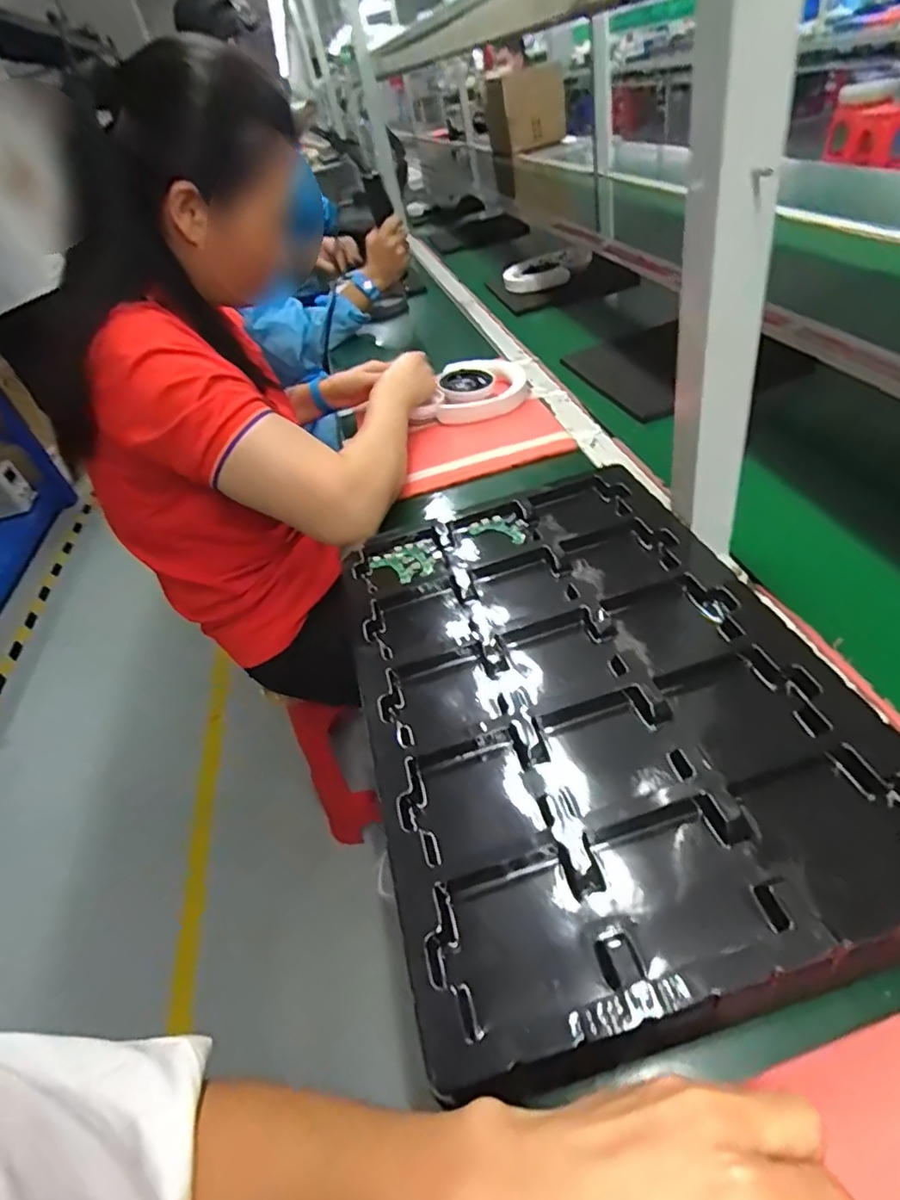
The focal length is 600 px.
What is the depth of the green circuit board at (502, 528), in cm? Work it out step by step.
Opposite edges: (468, 526), (527, 537)
Real size ≈ 6.1 cm
Size in the image = sqrt((527 - 468)^2 + (537 - 526)^2) = 60 px
Distance from the camera = focal length * real size / size in the image = 600 * 6.1 / 60 = 61.0 cm
